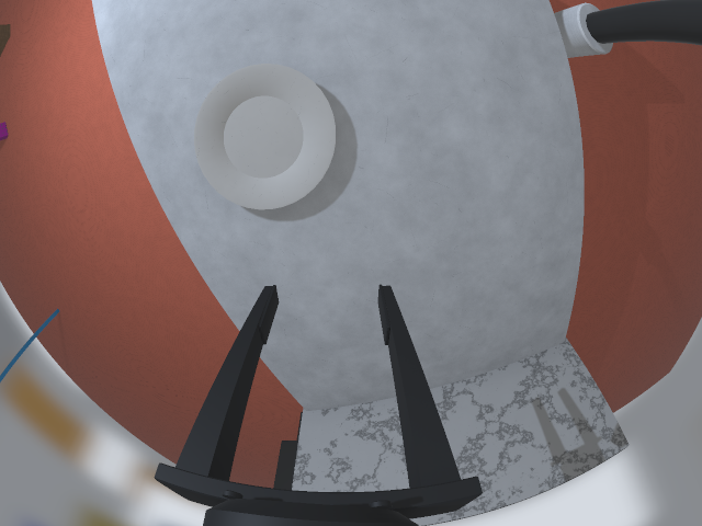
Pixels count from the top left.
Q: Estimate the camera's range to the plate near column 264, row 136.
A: around 32.7 centimeters
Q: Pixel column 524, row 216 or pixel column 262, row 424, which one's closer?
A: pixel column 524, row 216
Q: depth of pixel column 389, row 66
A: around 28.3 centimeters
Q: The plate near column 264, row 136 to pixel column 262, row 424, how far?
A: around 237.6 centimeters
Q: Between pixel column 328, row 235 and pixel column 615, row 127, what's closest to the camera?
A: pixel column 328, row 235
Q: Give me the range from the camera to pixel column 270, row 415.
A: around 191.1 centimeters
